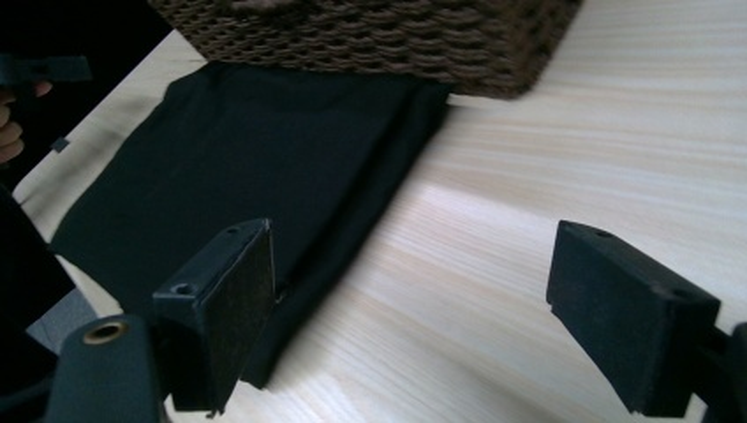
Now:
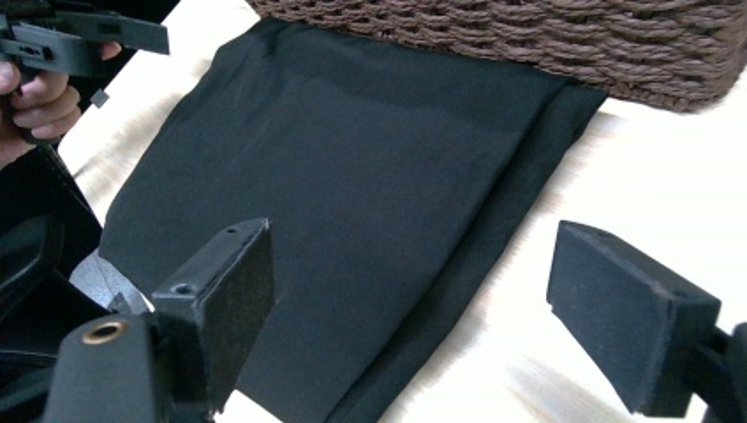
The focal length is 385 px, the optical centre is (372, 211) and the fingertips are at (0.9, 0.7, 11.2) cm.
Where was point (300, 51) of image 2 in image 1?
[238, 83]
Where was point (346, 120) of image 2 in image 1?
[271, 127]
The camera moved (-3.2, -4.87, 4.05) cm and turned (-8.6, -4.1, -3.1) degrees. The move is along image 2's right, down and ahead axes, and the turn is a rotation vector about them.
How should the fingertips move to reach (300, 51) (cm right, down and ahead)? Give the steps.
In image 1: (238, 83)
Lens distortion: small
Corrected for the turn = (238, 83) rotated by (8.6, 4.1, 3.1) degrees = (270, 12)
Shift in y = 12 - 51 = -39 px
Pixels from centre = 12 - 211 = -199 px
Depth = (focal length × move down - pixels from centre × move ahead) / shift = (385 × (-4.87) - (-199) × 4.05) / (-39) = (-1874.95 - (-805.95)) / (-39) = -1069 / (-39) = 27.4 cm
Right of the camera = (x - centre x) × depth / focal length = (300 - 372) × 27.4 / 385 = -5.1 cm
Down from the camera = (y - centre y) × depth / focal length = (51 - 211) × 27.4 / 385 = -11.4 cm
From the fingertips = (right, down, depth) - fingertips = (-5.1, -11.4, 27.4) - (0.9, 0.7, 11.2) = (-6.0, -12.1, 16.2) cm
Would the fingertips close on that exact spot? no
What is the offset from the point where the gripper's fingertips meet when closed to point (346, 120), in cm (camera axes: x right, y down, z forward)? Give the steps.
In image 1: (271, 127)
Lens distortion: small
Corrected for the turn = (271, 127) rotated by (8.6, 4.1, 3.1) degrees = (302, 61)
Shift in y = 61 - 120 = -59 px
Pixels from centre = 61 - 211 = -150 px
Depth = (focal length × move down - pixels from centre × move ahead) / shift = (385 × (-4.87) - (-150) × 4.05) / (-59) = (-1874.95 - (-607.5)) / (-59) = -1267.45 / (-59) = 21.5 cm
Right of the camera = (x - centre x) × depth / focal length = (346 - 372) × 21.5 / 385 = -1.5 cm
Down from the camera = (y - centre y) × depth / focal length = (120 - 211) × 21.5 / 385 = -5.1 cm
From the fingertips = (right, down, depth) - fingertips = (-1.5, -5.1, 21.5) - (0.9, 0.7, 11.2) = (-2.4, -5.8, 10.3) cm
Would the fingertips close on that exact spot? no
